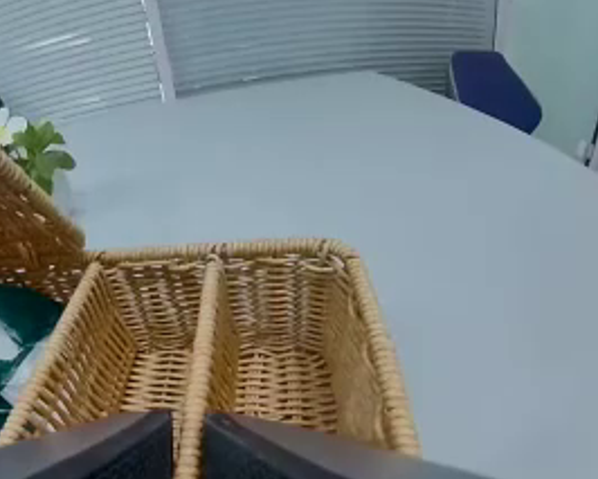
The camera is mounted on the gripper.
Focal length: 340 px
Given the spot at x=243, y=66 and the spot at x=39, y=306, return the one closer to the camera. spot at x=39, y=306
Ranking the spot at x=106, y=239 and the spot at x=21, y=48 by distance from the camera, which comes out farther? spot at x=21, y=48
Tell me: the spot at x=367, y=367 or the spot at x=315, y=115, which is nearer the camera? spot at x=367, y=367
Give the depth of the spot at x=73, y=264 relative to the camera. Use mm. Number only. 151
